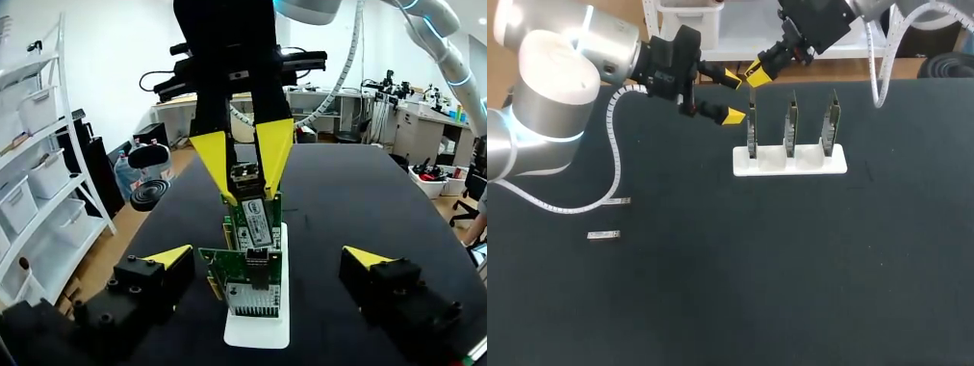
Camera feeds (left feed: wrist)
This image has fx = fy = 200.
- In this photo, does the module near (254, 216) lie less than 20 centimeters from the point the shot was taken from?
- Yes.
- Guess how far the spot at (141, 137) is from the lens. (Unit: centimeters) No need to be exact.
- 215 centimeters.
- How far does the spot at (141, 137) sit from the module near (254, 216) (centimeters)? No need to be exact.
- 245 centimeters.
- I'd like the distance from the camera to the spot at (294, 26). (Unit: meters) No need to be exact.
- 2.21 meters.
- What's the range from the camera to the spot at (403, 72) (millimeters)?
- 2026 millimeters.
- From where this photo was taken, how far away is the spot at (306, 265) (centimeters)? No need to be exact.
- 29 centimeters.
